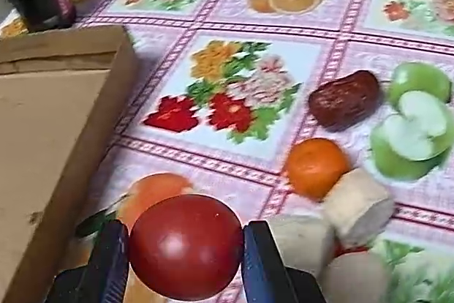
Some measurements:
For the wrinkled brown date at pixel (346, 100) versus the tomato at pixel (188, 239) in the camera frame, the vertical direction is up.
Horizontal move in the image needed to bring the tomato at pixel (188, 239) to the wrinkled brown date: right.
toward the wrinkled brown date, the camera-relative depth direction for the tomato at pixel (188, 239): farther
